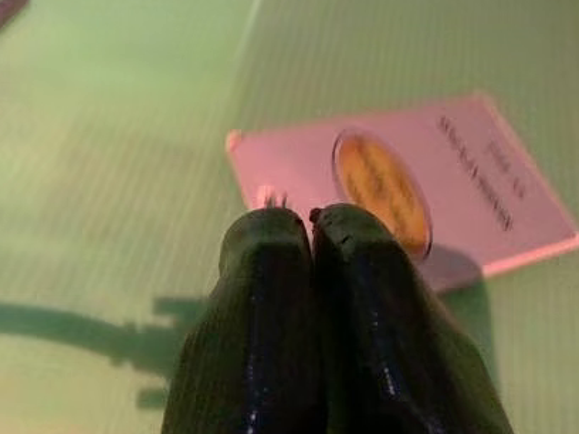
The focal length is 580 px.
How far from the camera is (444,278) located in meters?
0.13

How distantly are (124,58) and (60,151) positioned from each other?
1.28 inches

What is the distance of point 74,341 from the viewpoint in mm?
113

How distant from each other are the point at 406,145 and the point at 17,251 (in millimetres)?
95

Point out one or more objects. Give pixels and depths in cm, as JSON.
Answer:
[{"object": "pink card", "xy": [434, 189], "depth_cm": 14.2}]

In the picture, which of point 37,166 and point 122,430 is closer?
point 122,430

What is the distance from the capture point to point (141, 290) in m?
0.12

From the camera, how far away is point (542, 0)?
0.19 meters

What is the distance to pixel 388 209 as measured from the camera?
13.5 cm

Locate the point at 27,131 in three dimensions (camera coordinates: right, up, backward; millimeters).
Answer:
(-62, 20, -132)

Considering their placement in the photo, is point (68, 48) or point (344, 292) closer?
point (344, 292)

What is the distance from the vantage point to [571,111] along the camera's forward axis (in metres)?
0.17

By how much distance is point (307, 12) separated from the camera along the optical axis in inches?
6.67

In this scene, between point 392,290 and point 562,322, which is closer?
point 392,290

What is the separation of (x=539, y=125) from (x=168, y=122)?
103mm

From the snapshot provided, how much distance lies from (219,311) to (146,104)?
85 millimetres

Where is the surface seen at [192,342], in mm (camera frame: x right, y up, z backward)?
(-13, -16, -75)

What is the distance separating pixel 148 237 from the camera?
0.12 metres
